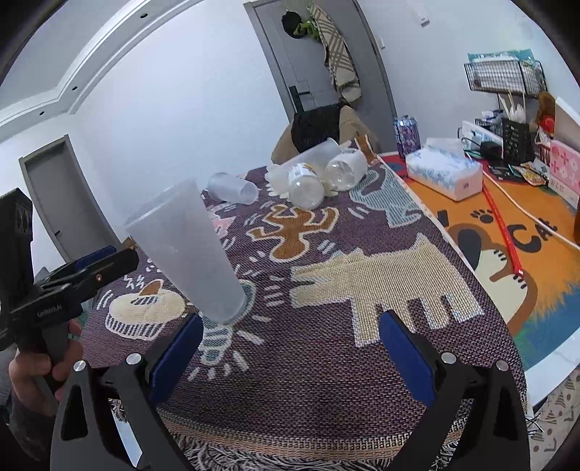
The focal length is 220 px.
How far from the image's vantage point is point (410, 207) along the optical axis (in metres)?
0.299

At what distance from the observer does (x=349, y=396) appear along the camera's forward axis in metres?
0.138

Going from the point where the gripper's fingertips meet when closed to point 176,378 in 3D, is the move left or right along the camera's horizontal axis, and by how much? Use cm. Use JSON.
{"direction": "left", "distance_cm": 4.9}

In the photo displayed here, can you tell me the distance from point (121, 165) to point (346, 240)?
2617 mm

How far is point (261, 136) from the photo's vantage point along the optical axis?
5.540ft

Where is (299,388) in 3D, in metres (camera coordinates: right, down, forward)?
(0.008, 0.114, 0.156)

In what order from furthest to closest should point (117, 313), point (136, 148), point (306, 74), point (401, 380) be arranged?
point (136, 148), point (306, 74), point (117, 313), point (401, 380)

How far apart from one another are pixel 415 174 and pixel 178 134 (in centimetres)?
202.2

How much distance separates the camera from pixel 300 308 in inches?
8.88

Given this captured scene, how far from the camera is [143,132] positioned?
162.2cm

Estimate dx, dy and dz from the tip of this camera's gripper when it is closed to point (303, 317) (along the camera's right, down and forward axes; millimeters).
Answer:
(12, 33, 87)

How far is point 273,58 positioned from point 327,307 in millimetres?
1886

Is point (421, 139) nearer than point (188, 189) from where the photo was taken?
No

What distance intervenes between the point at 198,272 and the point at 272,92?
179.2cm

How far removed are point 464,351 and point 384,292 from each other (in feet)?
0.330

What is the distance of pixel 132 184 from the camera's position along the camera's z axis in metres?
1.954

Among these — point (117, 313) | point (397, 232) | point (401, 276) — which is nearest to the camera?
point (401, 276)

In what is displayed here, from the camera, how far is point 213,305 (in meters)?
0.223

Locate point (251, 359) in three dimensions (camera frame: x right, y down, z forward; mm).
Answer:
(-37, 106, 192)

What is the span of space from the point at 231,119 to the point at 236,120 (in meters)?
0.039

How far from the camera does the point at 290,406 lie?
0.144m

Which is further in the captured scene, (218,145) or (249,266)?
(218,145)

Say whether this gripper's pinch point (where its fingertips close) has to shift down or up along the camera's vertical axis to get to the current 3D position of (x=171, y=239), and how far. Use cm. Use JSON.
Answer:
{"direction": "up", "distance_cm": 4.4}

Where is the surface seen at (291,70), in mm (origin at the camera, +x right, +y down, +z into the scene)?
(18, -1397, 1330)

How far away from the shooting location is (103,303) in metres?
0.342

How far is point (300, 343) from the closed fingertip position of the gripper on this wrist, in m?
0.082
